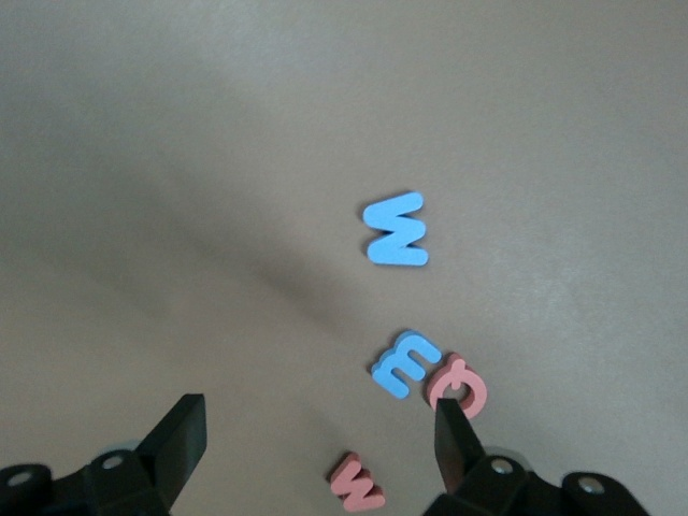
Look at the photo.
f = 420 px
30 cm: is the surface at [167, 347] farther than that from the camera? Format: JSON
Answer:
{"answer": false}
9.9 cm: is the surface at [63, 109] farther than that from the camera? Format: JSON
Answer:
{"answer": true}
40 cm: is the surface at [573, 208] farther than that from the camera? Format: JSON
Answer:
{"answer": false}
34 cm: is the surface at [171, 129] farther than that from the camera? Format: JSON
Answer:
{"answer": false}
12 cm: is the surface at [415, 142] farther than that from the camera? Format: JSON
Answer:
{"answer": true}
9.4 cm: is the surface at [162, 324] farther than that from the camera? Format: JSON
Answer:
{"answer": true}
